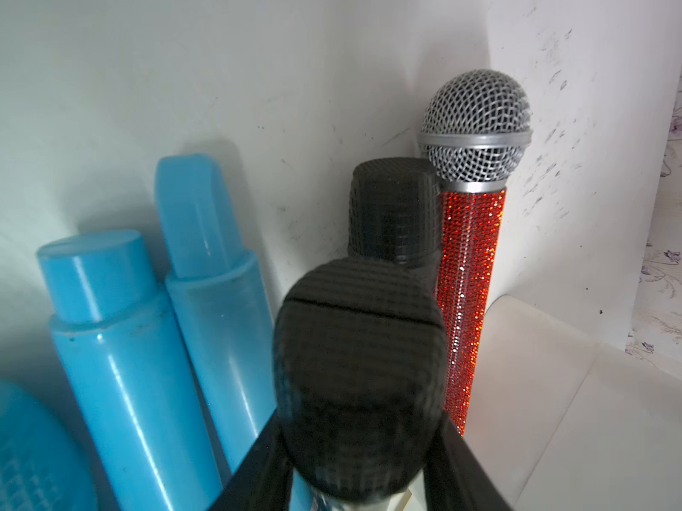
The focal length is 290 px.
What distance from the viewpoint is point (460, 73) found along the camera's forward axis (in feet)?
0.49

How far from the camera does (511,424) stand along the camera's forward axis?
0.648ft

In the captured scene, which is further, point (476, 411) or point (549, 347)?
point (476, 411)

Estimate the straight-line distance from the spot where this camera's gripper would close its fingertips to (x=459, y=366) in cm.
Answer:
10.4

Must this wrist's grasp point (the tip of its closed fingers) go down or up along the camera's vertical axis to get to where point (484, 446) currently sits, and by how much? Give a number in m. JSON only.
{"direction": "down", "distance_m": 0.083}

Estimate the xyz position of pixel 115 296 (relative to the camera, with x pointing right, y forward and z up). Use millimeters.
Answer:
(-66, 90, -11)

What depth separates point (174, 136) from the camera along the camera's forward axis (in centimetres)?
10.3

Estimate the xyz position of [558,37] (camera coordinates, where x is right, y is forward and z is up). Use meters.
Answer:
(0.144, 0.178, 0.135)

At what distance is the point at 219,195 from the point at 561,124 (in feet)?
0.81

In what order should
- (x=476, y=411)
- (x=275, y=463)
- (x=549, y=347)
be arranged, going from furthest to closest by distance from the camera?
(x=476, y=411), (x=549, y=347), (x=275, y=463)

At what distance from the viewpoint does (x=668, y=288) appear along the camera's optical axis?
1.436 feet

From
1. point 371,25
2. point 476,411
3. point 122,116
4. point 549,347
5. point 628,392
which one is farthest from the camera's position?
point 476,411

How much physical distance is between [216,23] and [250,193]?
2.13 inches

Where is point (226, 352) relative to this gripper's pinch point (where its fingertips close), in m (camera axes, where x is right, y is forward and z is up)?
(-0.049, 0.014, 0.016)

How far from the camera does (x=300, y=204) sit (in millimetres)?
132

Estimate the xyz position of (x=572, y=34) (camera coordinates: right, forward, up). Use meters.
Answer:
(0.158, 0.183, 0.142)

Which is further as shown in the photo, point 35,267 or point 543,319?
point 543,319

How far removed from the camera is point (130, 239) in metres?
0.09

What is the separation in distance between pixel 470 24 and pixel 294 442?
0.19 m

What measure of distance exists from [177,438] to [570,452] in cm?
21.6

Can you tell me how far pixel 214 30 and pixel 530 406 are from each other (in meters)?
0.26

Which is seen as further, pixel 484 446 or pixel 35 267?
pixel 484 446

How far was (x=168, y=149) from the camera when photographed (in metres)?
0.10

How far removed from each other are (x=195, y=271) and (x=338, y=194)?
0.230ft

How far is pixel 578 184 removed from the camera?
24.8cm

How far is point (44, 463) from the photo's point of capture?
93 mm

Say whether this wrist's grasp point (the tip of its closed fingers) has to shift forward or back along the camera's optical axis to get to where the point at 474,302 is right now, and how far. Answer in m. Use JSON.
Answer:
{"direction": "forward", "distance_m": 0.062}
